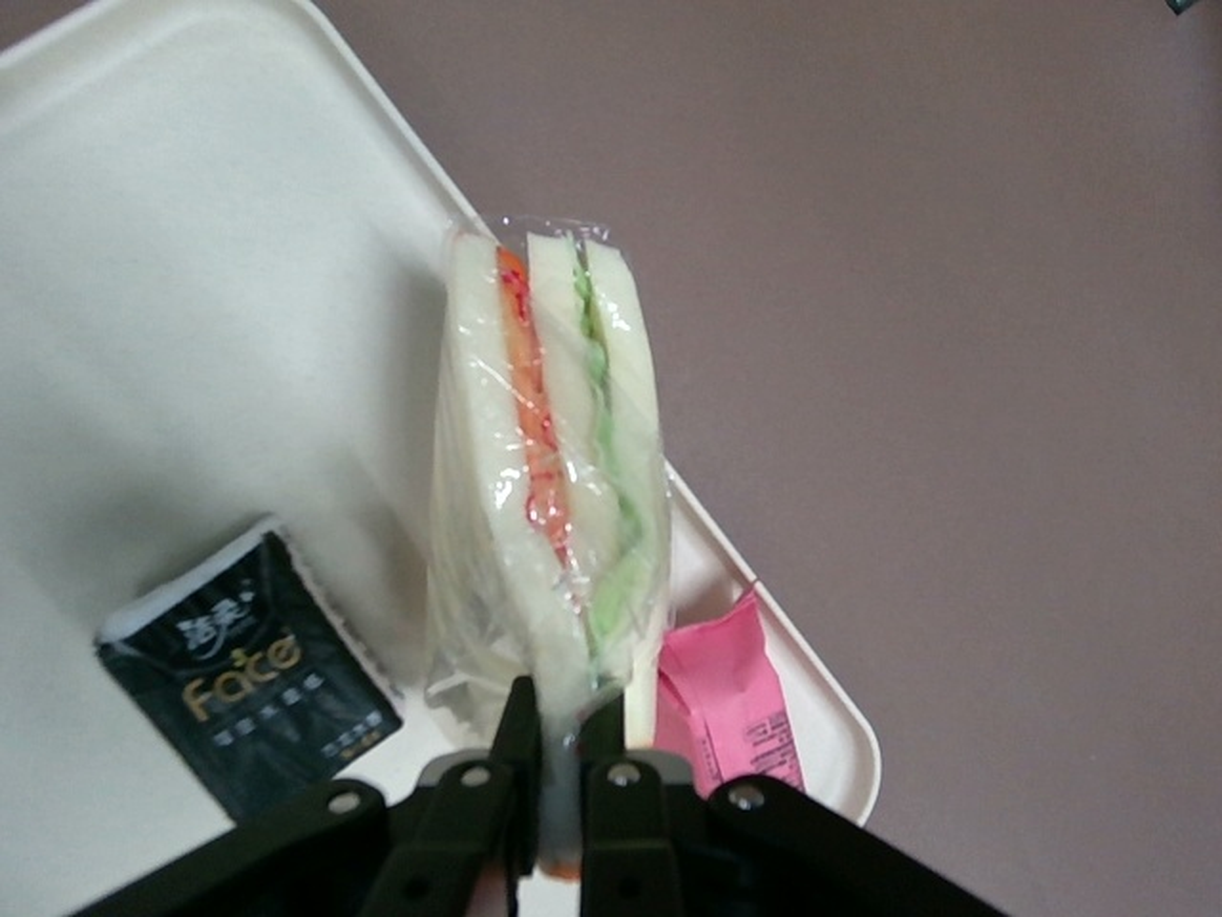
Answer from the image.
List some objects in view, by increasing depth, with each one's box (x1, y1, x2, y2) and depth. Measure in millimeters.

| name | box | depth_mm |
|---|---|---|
| black tissue packet | [95, 518, 401, 821] | 205 |
| white tray | [0, 0, 880, 915] | 225 |
| pink packet | [655, 588, 804, 797] | 249 |

